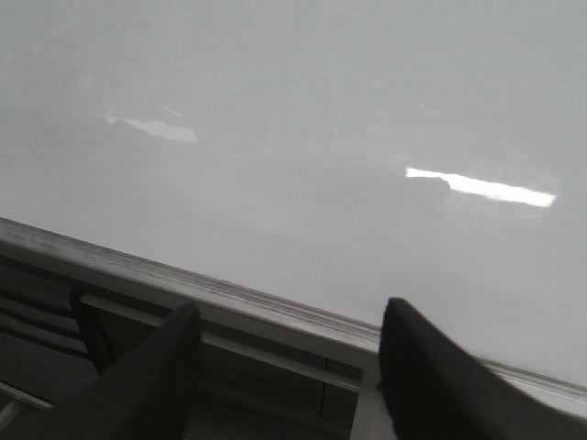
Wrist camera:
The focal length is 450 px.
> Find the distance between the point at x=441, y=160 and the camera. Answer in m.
0.288 meters.
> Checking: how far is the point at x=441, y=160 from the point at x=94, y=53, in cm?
27.2 centimeters.
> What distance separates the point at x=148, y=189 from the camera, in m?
0.346 meters.
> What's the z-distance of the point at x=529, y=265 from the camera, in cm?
27.8 centimeters.
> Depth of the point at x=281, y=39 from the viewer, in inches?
12.3 inches.
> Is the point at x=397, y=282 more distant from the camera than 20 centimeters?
Yep.
